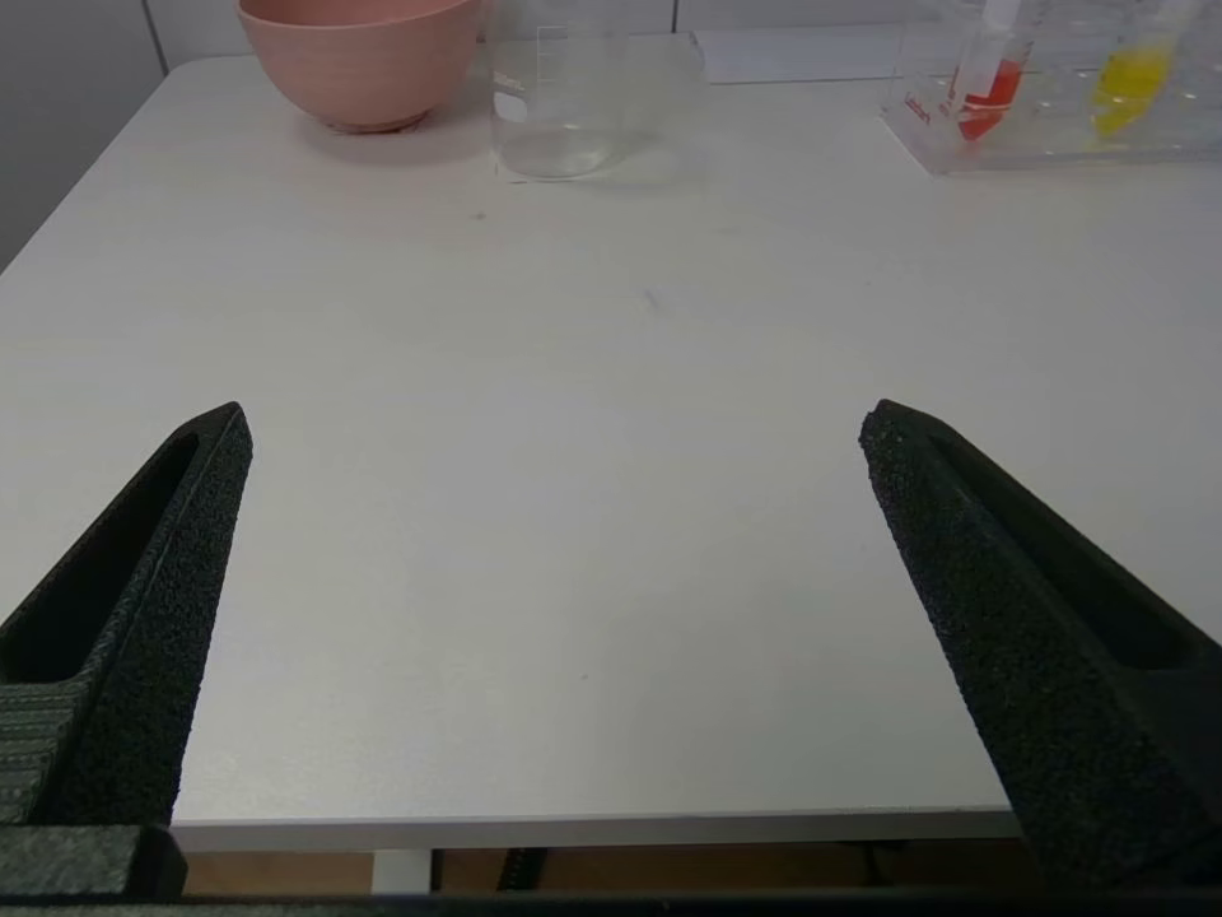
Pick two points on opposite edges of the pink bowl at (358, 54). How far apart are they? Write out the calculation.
Actual size ≈ 12.3 cm
Edges: (262, 67), (471, 67)
Apparent size = 471 - 262 = 209 px
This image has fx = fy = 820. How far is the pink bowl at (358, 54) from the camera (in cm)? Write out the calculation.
Distance from the camera = focal length · actual size / apparent size = 820 · 12.3 / 209 = 48.3 cm
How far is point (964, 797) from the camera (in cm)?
20.7
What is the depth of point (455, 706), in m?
0.234
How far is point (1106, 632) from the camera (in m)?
0.082
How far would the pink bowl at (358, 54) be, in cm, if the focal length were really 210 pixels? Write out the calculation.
Distance from the camera = focal length · actual size / apparent size = 210 · 12.3 / 209 = 12.4 cm
